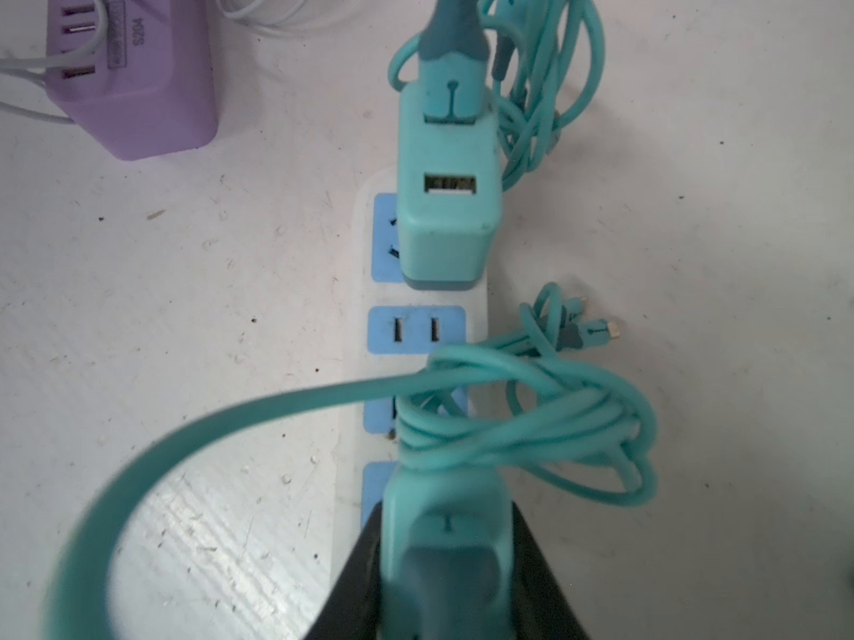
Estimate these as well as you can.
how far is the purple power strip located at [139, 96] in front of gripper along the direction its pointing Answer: Approx. 10.3 centimetres.
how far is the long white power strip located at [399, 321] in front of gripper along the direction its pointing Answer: Approx. 3.6 centimetres.
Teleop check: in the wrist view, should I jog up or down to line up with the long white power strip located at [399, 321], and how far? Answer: That's 3.7 centimetres up, gripper frame.
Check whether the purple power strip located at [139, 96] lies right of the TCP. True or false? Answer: false
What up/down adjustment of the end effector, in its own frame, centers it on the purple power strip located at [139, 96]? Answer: Move 9.7 centimetres up.
